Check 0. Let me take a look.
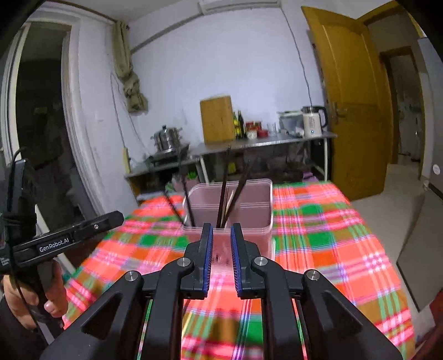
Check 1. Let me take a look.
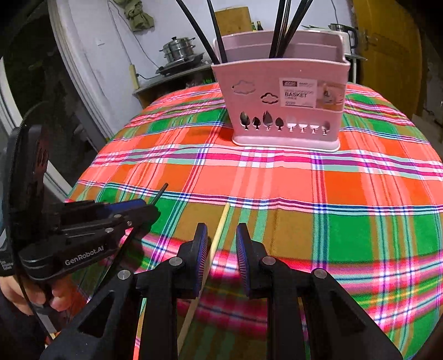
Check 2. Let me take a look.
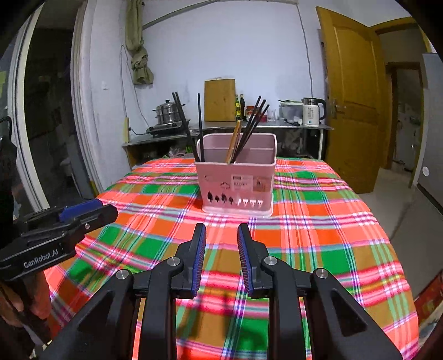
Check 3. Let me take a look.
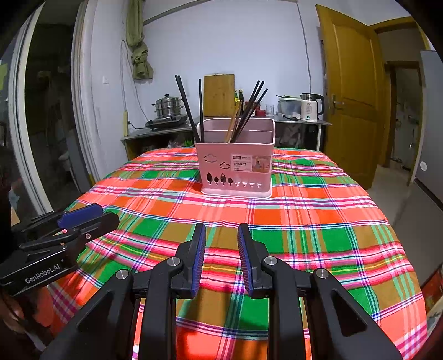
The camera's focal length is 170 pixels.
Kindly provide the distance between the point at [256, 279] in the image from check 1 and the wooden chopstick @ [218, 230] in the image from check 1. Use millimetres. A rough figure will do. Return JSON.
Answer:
{"estimate_mm": 78}
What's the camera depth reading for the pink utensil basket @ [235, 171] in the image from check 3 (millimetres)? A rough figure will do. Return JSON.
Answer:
{"estimate_mm": 312}
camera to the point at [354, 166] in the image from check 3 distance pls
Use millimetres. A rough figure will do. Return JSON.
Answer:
{"estimate_mm": 1353}
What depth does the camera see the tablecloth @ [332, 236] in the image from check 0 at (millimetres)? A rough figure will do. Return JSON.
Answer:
{"estimate_mm": 289}
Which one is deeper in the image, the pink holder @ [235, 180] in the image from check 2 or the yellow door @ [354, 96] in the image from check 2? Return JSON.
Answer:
{"estimate": "yellow door"}
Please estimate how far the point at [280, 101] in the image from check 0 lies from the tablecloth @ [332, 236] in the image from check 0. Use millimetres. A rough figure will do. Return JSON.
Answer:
{"estimate_mm": 1499}
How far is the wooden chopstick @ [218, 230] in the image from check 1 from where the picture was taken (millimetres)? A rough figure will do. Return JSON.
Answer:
{"estimate_mm": 145}
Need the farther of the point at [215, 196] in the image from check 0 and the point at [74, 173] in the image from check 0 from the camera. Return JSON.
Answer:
{"estimate": "point at [74, 173] in the image from check 0"}
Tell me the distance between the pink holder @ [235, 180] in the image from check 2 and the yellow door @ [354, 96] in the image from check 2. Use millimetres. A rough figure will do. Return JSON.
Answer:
{"estimate_mm": 1601}
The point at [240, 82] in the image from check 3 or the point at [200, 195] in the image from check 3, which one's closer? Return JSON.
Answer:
{"estimate": "point at [200, 195] in the image from check 3"}
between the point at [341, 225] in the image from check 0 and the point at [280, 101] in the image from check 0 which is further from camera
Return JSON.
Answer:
{"estimate": "point at [280, 101] in the image from check 0"}
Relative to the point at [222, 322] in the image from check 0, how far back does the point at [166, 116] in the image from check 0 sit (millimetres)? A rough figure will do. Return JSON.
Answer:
{"estimate_mm": 1418}
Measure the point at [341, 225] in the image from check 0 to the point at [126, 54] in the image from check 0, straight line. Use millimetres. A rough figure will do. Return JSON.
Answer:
{"estimate_mm": 2023}
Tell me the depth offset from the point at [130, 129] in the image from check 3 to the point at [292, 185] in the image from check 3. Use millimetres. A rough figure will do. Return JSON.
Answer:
{"estimate_mm": -1084}
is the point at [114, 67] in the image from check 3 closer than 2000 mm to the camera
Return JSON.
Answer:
{"estimate": true}
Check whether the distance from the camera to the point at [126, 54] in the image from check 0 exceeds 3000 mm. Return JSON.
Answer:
{"estimate": false}
